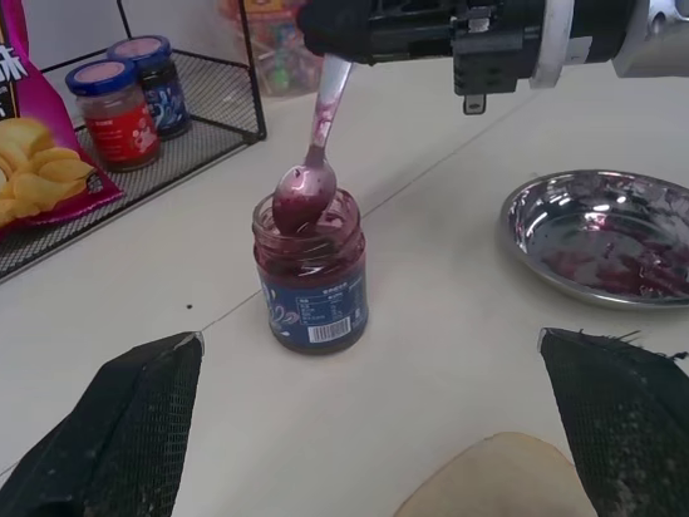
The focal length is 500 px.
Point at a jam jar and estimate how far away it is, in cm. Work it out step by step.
Position in the image: (311, 270)
Edge pixels: (261, 279), (365, 268)
Size in pixels = sqrt((365 - 261)^2 + (279 - 268)^2) = 105 px
Physical size ≈ 5.3 cm
Depth = focal length * physical size / size in pixels = 500 * 5.3 / 105 = 25.2 cm
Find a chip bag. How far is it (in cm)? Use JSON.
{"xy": [10, 166], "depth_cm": 34.0}
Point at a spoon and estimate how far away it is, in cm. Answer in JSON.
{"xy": [305, 188], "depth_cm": 22.8}
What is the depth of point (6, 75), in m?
0.324
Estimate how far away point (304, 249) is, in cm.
23.5
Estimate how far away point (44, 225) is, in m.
0.400
